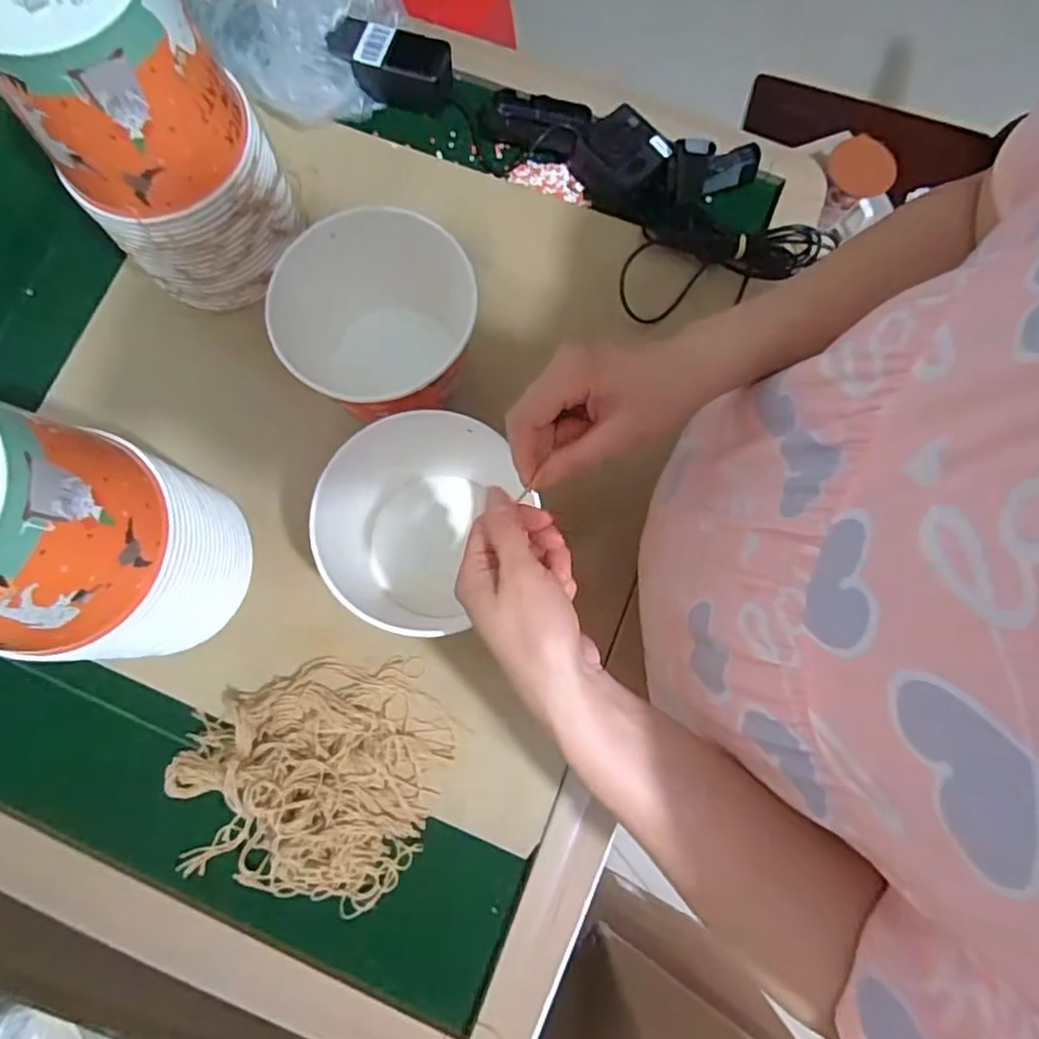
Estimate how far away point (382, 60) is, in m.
0.65
